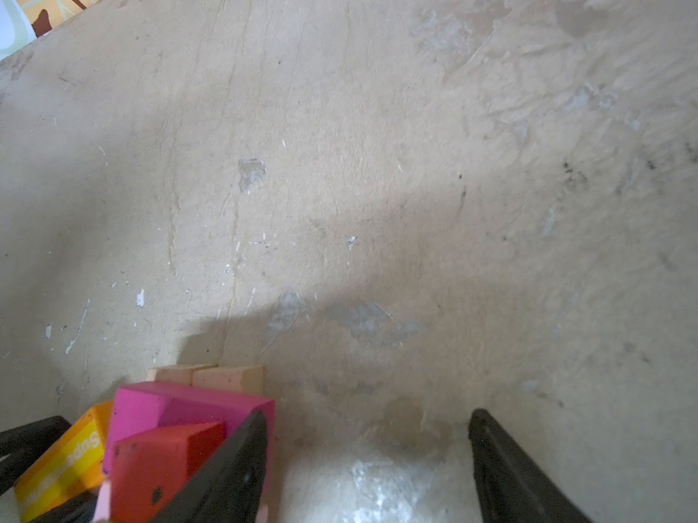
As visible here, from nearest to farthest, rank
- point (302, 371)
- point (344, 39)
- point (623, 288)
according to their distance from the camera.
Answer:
point (623, 288) < point (302, 371) < point (344, 39)

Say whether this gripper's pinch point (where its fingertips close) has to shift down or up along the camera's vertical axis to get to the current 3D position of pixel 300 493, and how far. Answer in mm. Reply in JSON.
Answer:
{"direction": "down", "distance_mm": 34}

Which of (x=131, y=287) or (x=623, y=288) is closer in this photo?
(x=623, y=288)

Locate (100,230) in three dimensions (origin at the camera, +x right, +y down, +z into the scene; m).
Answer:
(-0.147, -0.017, 0.185)

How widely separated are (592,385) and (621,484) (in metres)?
0.027

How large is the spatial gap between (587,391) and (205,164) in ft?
0.633

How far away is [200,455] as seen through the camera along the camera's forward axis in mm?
90

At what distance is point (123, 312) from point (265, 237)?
0.092m

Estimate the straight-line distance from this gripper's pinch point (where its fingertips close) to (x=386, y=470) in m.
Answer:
0.026

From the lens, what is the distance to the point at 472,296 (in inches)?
4.20

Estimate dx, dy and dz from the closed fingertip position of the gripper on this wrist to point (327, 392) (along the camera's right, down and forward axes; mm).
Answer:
(-13, -1, 25)

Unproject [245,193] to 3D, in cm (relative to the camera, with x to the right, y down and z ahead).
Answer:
(-5.2, -3.2, 15.2)

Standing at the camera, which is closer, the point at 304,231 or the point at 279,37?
the point at 304,231

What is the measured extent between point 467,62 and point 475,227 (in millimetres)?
70

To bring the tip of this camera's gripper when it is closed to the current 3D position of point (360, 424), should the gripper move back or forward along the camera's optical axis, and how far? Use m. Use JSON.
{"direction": "forward", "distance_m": 0.018}

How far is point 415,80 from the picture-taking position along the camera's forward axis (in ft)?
0.429

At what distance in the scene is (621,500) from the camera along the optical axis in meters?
0.083

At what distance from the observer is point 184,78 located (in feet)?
0.606

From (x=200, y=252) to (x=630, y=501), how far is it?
0.188m

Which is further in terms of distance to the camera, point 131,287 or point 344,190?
point 131,287

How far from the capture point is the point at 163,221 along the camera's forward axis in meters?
0.168

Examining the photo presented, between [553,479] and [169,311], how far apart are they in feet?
0.568

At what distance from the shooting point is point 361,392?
4.51 inches

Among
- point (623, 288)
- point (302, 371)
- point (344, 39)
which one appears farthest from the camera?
point (344, 39)

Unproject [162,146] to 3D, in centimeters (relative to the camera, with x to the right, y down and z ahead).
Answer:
(-10.9, -6.3, 18.0)

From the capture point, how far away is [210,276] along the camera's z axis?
150mm

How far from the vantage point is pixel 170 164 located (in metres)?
0.175
